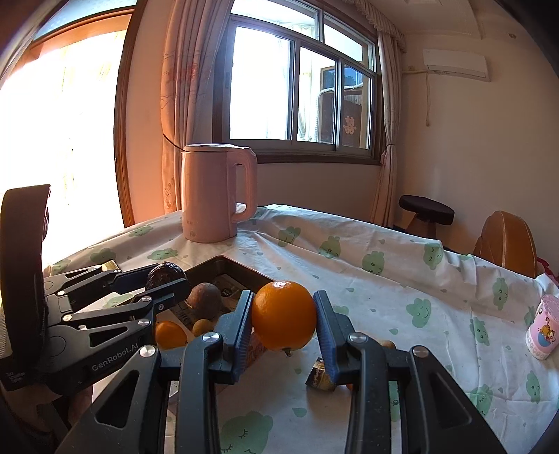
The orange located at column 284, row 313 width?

3.4 cm

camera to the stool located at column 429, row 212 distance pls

158.2 cm

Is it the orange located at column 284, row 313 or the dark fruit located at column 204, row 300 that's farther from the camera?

the dark fruit

